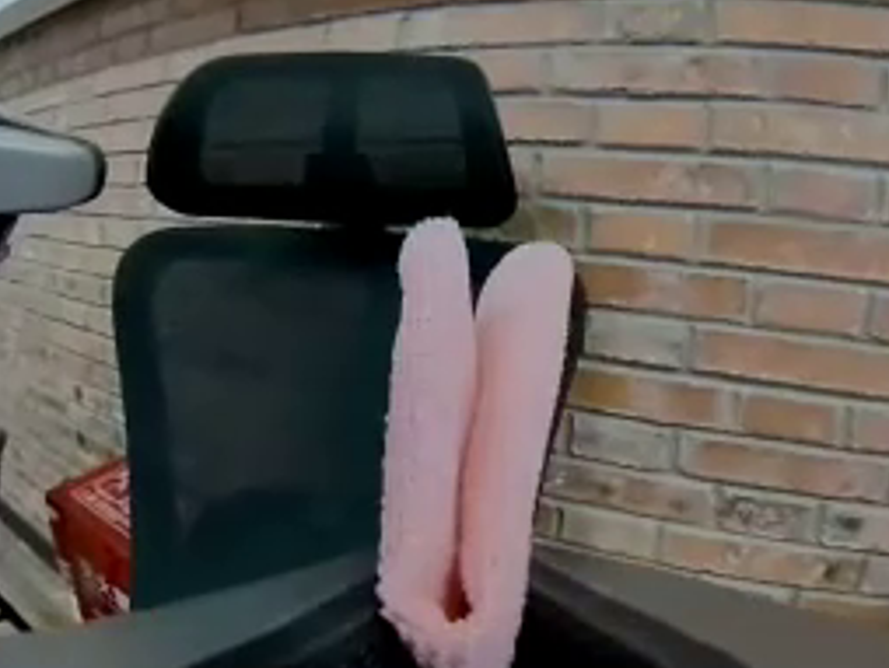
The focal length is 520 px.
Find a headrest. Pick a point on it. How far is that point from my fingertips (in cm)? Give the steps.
Where the fingertips would meet: pixel (439, 520), depth ~ 10.7 cm
Headrest: pixel (285, 138), depth ~ 51.4 cm
Ahead = object depth - fingertip depth = 51.4 - 10.7 = 40.7 cm
Right of the fingertips ~ -18.5 cm
Down from the fingertips ~ -19.4 cm
Total distance = sqrt(ahead**2 + right**2 + down**2) = sqrt(40.7**2 + (-18.5)**2 + (-19.4)**2) = 48.7 cm
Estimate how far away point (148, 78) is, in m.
0.86
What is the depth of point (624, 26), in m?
0.58
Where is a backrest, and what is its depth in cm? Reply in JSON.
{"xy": [253, 330], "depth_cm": 57.2}
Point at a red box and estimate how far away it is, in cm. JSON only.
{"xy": [89, 512], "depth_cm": 71.3}
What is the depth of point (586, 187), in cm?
60.9
